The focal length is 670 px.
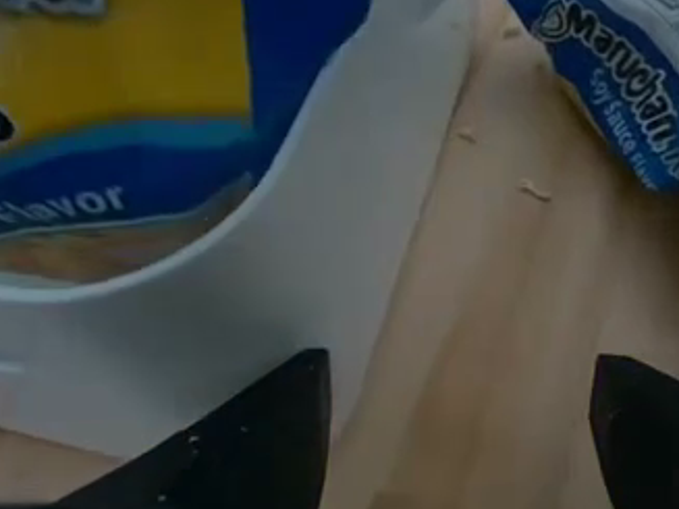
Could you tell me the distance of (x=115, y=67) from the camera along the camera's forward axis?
97 millimetres

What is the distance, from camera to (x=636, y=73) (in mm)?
172

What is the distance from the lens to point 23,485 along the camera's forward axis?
15.6 centimetres

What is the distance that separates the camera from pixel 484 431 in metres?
0.144

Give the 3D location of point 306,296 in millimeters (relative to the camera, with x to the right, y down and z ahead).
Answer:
(-5, 7, 116)

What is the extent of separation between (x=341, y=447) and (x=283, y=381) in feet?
0.208

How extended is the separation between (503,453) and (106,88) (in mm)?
103

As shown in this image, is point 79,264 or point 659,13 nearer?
point 79,264

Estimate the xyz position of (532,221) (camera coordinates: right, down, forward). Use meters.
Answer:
(0.053, -0.009, 0.178)

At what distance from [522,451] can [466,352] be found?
0.027 metres

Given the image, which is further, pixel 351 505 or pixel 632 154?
pixel 632 154

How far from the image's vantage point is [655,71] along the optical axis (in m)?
0.168

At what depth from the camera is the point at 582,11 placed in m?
0.186

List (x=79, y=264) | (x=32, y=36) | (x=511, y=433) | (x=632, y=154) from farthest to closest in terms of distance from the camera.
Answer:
(x=632, y=154) > (x=511, y=433) > (x=79, y=264) > (x=32, y=36)

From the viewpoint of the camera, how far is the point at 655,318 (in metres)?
0.153

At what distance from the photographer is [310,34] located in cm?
9.4

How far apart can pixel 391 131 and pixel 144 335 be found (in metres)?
0.072
